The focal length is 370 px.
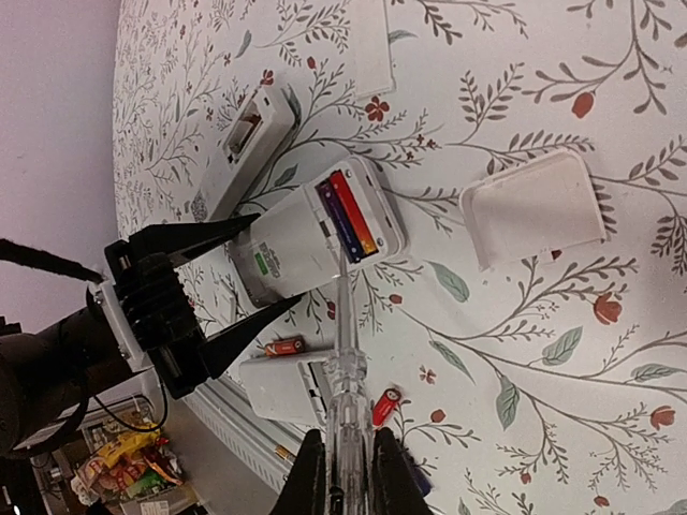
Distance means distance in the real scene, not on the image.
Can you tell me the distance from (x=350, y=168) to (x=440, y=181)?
4.3 centimetres

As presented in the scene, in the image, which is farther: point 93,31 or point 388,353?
point 93,31

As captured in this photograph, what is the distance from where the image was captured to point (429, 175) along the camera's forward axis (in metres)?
0.166

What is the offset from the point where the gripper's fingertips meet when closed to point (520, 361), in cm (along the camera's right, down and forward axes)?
(7.7, -0.5, 5.5)

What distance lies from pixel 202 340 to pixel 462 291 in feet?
0.507

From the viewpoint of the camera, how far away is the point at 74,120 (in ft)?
1.875

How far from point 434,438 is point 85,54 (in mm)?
876

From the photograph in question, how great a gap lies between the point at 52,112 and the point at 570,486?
0.901 m

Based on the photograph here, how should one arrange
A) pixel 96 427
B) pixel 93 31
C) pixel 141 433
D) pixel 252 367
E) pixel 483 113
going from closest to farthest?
1. pixel 483 113
2. pixel 252 367
3. pixel 93 31
4. pixel 141 433
5. pixel 96 427

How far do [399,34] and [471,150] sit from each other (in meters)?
0.071

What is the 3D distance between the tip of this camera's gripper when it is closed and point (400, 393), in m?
0.115

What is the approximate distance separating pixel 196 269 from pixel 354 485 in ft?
1.129

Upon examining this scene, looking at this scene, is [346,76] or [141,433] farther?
[141,433]

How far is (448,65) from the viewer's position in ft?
0.481

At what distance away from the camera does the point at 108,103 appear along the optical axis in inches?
24.20

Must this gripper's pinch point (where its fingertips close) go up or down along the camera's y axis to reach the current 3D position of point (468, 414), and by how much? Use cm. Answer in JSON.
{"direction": "down", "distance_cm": 3.0}

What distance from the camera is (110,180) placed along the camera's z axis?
2.120ft

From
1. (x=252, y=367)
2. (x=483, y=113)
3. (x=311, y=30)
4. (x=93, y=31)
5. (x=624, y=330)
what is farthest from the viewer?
(x=93, y=31)

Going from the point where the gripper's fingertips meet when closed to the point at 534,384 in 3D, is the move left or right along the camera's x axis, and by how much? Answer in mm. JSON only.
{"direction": "right", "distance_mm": 84}

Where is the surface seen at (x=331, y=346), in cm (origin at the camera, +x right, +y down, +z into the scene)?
(-0.9, 6.0, 23.7)

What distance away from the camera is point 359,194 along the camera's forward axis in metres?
0.174

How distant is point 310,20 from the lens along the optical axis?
19.8 centimetres

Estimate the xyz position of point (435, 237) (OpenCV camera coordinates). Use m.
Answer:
(0.042, -0.008, 0.170)

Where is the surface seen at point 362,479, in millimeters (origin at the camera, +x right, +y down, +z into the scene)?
(4, 47, 68)

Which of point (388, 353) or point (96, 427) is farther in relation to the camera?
point (96, 427)

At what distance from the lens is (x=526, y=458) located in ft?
0.489

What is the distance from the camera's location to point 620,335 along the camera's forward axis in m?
0.115
